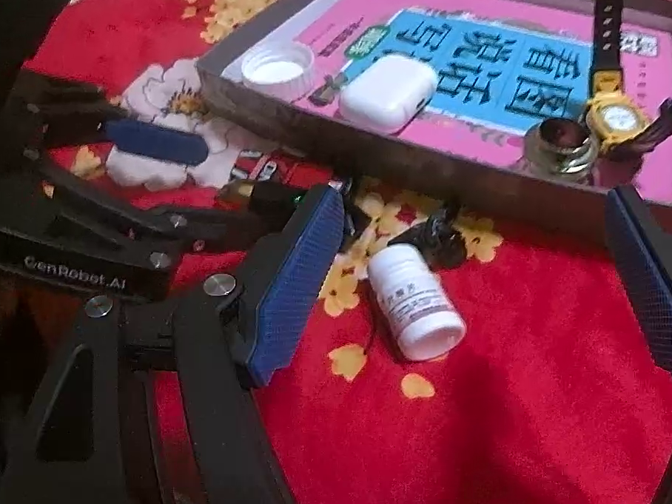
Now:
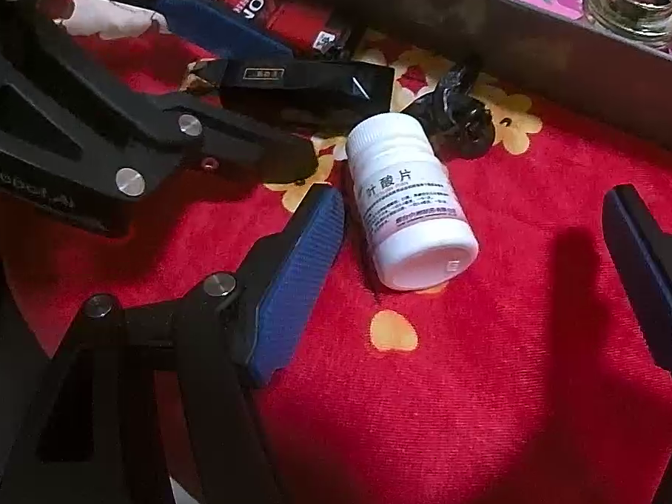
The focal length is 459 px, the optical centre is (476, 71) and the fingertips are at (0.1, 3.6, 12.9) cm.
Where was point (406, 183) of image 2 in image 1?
[413, 292]
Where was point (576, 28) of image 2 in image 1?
[518, 175]
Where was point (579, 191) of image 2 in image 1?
[535, 284]
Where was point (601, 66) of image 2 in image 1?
[541, 194]
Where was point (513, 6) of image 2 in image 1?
[470, 162]
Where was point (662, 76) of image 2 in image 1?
[583, 200]
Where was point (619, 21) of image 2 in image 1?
[549, 163]
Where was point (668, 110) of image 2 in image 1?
[591, 220]
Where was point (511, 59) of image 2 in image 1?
[479, 192]
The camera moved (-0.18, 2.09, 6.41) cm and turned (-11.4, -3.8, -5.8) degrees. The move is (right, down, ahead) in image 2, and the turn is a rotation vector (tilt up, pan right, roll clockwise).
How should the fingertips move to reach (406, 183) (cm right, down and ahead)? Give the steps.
Match in image 1: (413, 292)
Lens distortion: too large to triangulate
Depth by eye ≈ 11.2 cm
Right of the camera = (x − centre x) × depth / focal length = (406 − 476) × 11.2 / 459 = -1.7 cm
Down from the camera = (y − centre y) × depth / focal length = (183 − 71) × 11.2 / 459 = 2.7 cm
From the fingertips = (right, down, depth) − fingertips = (-1.7, 2.7, 11.2) − (0.1, 3.6, 12.9) = (-1.8, -0.9, -1.7) cm
If I closed now, would that point be between the fingertips? maybe
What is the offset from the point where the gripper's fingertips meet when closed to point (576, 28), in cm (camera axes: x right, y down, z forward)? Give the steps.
Match in image 1: (518, 175)
Lens distortion: small
Corrected for the turn = (518, 175) rotated by (11.4, 3.8, 5.8) degrees = (542, 88)
Shift in y = 88 − 28 = 60 px
Pixels from centre = 88 − 71 = 17 px
Depth = (focal length × move down − pixels from centre × move ahead) / shift = (459 × 2.09 − 17 × 6.41) / 60 = (959.31 − 108.97) / 60 = 850.34 / 60 = 14.2 cm
Right of the camera = (x − centre x) × depth / focal length = (576 − 476) × 14.2 / 459 = 3.1 cm
Down from the camera = (y − centre y) × depth / focal length = (28 − 71) × 14.2 / 459 = -1.3 cm
From the fingertips = (right, down, depth) − fingertips = (3.1, -1.3, 14.2) − (0.1, 3.6, 12.9) = (3.0, -4.9, 1.3) cm
If I closed now, would that point be between the fingertips? no
